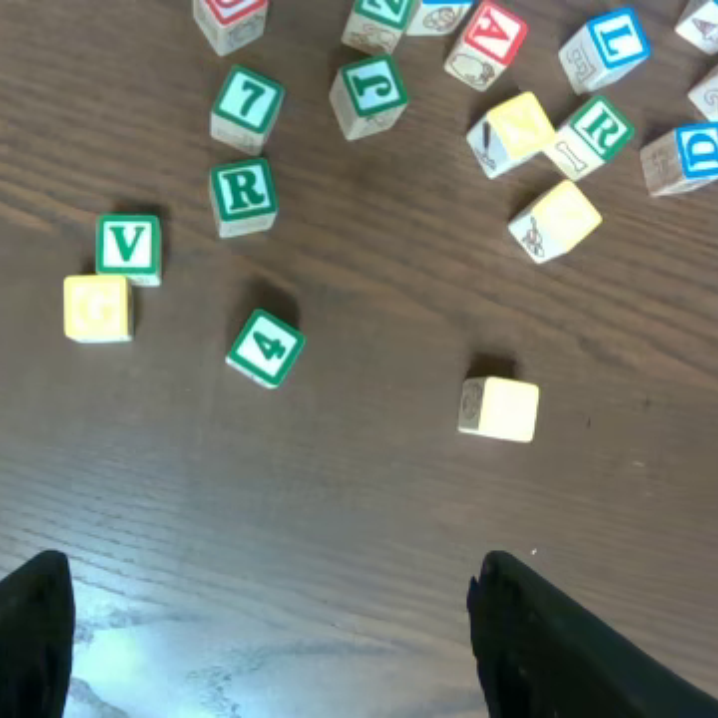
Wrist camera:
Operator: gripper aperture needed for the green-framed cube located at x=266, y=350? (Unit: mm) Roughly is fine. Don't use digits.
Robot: Thirty-one millimetres
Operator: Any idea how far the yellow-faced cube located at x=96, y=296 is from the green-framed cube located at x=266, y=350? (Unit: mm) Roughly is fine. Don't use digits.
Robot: Eighty-eight millimetres
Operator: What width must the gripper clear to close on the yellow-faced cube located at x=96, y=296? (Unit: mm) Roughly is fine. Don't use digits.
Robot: Thirty-two millimetres
